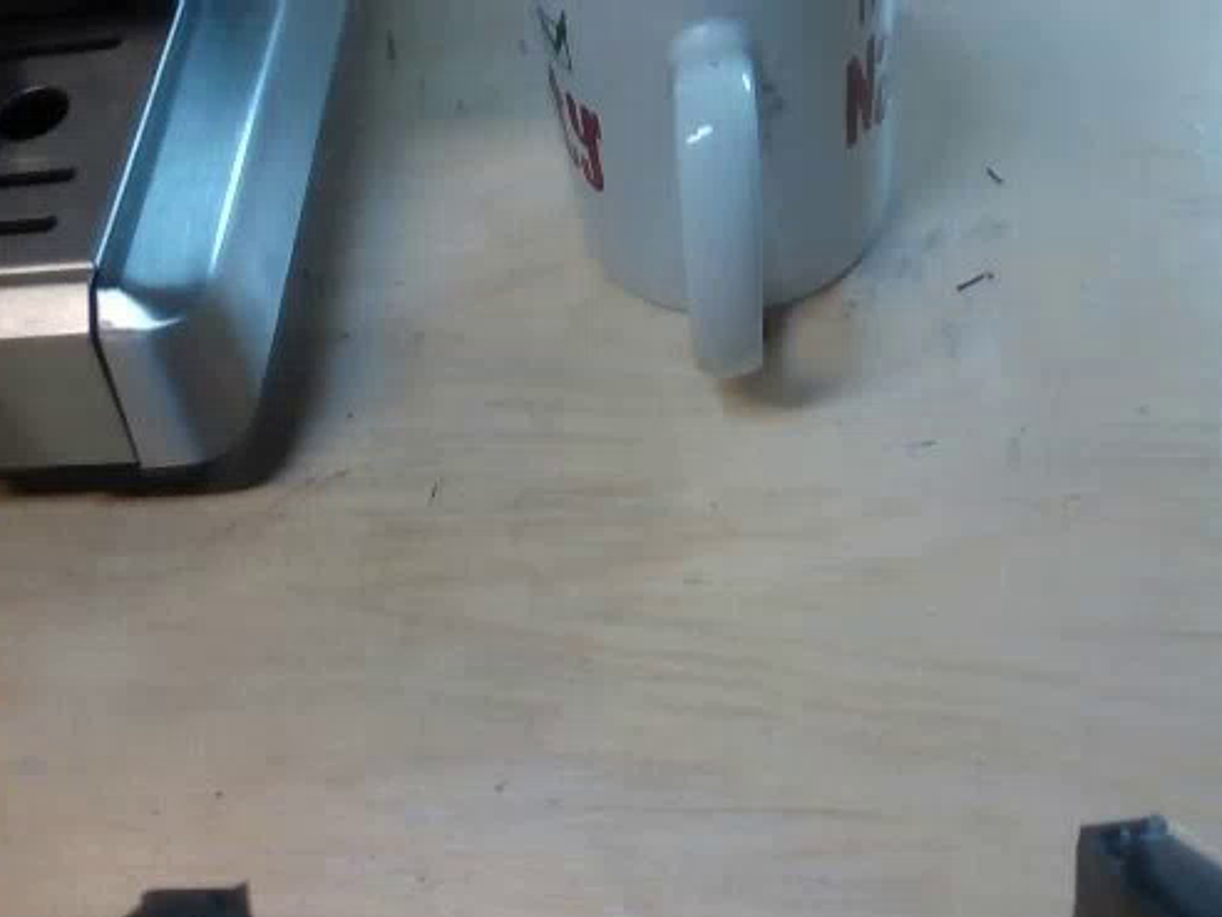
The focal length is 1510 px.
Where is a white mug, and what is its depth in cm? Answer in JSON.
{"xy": [728, 150], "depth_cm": 29.8}
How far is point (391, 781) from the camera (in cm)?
31.8
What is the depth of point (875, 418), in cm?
35.3
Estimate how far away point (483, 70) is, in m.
0.439
